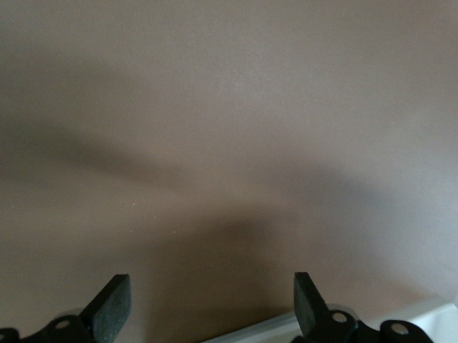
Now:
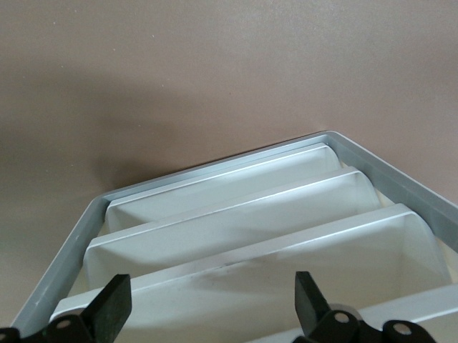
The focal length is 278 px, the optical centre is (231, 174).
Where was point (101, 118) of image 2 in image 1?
[160, 312]
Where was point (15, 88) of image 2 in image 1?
hidden
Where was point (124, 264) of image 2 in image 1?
out of view
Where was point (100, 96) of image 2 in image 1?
[164, 299]
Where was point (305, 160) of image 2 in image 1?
[292, 332]
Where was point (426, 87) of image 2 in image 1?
[364, 281]
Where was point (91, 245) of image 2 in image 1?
out of view
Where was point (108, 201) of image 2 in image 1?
out of view
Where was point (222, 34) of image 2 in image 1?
[253, 263]
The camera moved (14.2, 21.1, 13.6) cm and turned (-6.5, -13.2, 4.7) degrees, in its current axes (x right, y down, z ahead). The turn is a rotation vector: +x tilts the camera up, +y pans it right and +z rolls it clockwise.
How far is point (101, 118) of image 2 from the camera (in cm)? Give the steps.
Match in image 1: (160, 312)
Lens distortion: small
Without the rotation = (160, 312) rotated by (6.5, 13.2, -4.7) degrees = (237, 274)
Disparity in y = 274 − 118 = 156 px
Pixels from centre = 274 − 174 = 100 px
Depth = (focal length × move down − pixels from centre × move ahead) / disparity = (278 × 21.1 − 100 × 13.6) / 156 = (5865.8 − 1360) / 156 = 4505.8 / 156 = 28.9 cm
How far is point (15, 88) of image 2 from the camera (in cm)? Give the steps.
Match in image 1: hidden, so can't triangulate
Estimated depth ≈ 26.6 cm
